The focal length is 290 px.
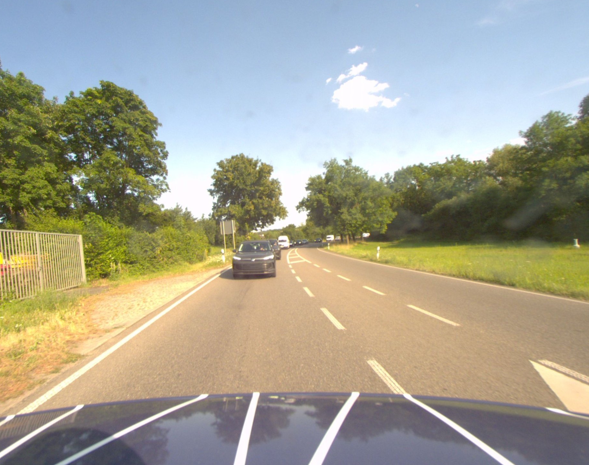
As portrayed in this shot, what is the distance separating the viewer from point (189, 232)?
24.9 metres

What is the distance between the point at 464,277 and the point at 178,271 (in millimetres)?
14032

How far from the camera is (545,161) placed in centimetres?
3915

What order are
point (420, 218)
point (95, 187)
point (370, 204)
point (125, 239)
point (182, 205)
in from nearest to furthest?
point (125, 239) → point (95, 187) → point (182, 205) → point (370, 204) → point (420, 218)

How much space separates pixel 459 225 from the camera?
56209 mm

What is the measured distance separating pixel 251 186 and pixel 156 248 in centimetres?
2876

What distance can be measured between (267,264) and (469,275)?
7.63m

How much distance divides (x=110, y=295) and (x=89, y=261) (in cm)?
470

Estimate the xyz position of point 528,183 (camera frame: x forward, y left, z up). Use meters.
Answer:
(39.51, -27.42, 5.71)

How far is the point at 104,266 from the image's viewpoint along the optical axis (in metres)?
14.3

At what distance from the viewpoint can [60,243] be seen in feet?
40.5

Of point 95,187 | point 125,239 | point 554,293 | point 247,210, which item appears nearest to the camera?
point 554,293

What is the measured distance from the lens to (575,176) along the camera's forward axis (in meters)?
38.4

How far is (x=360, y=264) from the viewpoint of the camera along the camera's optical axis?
19000mm

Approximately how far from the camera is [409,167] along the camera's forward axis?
258ft

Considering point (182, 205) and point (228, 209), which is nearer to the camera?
point (182, 205)

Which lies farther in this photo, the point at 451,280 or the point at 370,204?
the point at 370,204

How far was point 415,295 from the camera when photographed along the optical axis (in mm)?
8785

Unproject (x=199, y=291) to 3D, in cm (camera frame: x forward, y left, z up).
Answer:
(978, 335, -207)

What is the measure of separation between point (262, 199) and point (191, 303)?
3880 cm

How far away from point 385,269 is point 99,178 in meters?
24.3

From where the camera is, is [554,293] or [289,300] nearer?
[289,300]

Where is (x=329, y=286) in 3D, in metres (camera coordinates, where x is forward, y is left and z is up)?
(10.36, -1.13, -1.88)
